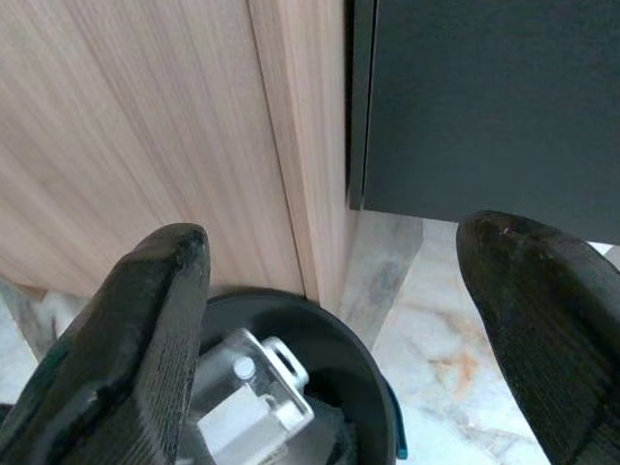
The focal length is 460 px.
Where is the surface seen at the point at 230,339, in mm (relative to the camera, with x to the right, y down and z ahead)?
(-109, 144, 612)

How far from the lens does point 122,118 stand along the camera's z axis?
318 millimetres

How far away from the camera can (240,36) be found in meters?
0.23

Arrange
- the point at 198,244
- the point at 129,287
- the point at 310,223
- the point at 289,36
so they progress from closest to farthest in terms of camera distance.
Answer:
1. the point at 129,287
2. the point at 198,244
3. the point at 289,36
4. the point at 310,223

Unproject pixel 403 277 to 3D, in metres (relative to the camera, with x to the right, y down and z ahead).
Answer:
(0.161, 0.078, 0.805)

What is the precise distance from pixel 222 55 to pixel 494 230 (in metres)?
0.20

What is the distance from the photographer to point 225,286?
61.5cm

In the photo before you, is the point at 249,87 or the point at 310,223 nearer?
the point at 249,87

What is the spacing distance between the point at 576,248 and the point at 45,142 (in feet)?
1.33

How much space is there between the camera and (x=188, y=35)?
23.8 cm

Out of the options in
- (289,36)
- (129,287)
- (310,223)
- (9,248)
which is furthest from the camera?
(9,248)

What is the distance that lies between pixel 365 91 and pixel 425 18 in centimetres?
9.8

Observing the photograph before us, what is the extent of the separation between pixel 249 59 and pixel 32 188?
1.117 ft

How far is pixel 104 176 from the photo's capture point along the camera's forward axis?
0.41m

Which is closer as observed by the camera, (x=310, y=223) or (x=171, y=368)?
(x=171, y=368)

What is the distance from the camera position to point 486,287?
89 mm

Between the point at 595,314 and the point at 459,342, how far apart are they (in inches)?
29.07

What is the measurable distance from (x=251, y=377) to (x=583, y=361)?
56.7cm

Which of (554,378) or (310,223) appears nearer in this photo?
(554,378)

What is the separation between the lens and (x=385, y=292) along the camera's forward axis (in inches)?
31.30

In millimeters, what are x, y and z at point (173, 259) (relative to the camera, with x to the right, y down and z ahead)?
(-22, 4, 72)

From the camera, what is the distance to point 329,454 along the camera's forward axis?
0.55 metres

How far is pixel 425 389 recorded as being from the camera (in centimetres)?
72.2
